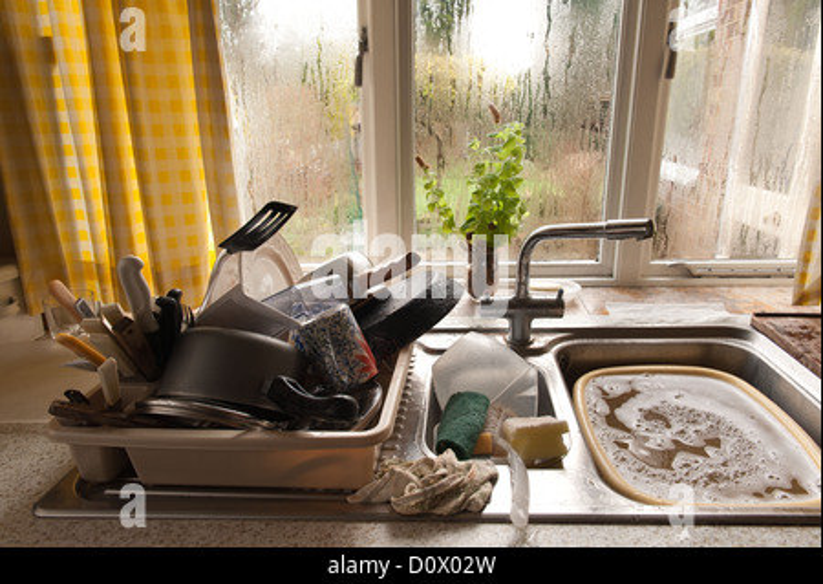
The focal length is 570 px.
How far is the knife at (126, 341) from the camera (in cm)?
70.7
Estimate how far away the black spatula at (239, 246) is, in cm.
81.0
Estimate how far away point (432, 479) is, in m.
0.649
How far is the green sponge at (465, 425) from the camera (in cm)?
78.8
